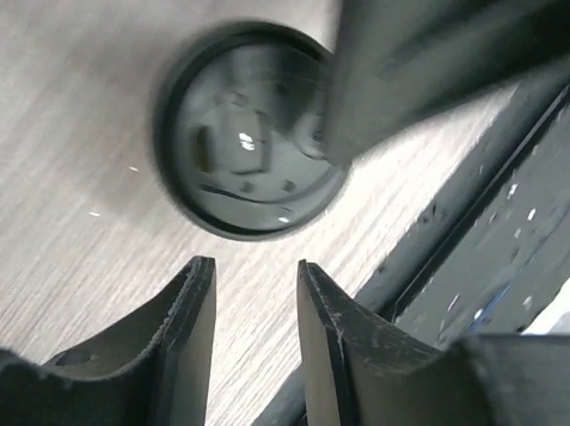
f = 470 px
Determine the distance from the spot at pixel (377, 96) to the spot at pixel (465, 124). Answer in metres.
approx 0.217 m
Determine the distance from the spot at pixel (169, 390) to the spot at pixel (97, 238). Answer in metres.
approx 0.215 m
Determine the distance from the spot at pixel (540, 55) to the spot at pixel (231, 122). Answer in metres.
approx 0.100 m
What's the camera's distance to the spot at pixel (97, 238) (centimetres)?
27.0 cm.
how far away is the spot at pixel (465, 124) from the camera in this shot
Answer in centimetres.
Its depth is about 32.6 cm.
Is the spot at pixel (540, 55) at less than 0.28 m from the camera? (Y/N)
Y
